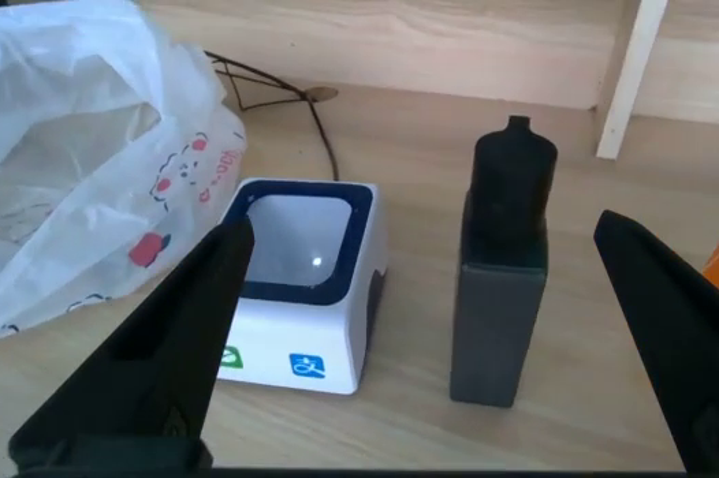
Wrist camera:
(1) If the robot grabbed the black cap at x=513, y=185 when it meant to grab the white scanner, did it err to the left or right?
Solution: right
(2) Going straight to the white scanner from the black cap at x=513, y=185, does the wrist move toward the image's right or left side?
Solution: left
